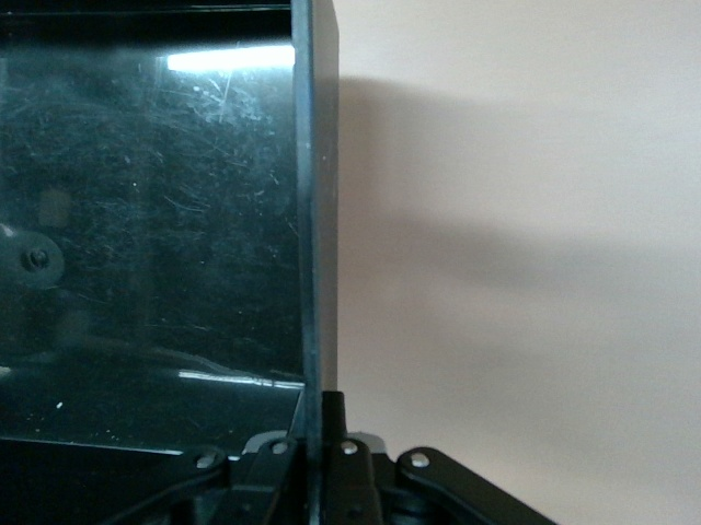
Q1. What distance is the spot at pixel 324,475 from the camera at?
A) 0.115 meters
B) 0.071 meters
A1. A) 0.115 meters

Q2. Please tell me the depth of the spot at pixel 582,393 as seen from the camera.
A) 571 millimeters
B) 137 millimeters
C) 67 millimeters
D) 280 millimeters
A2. D) 280 millimeters

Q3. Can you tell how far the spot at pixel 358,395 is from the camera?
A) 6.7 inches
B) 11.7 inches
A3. B) 11.7 inches

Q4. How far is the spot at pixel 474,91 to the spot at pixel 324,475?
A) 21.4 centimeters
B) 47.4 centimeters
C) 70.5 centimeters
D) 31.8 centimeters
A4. A) 21.4 centimeters

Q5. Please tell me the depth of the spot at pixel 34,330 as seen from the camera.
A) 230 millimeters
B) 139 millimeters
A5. A) 230 millimeters

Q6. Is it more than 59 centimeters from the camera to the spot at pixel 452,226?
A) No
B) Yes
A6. A) No

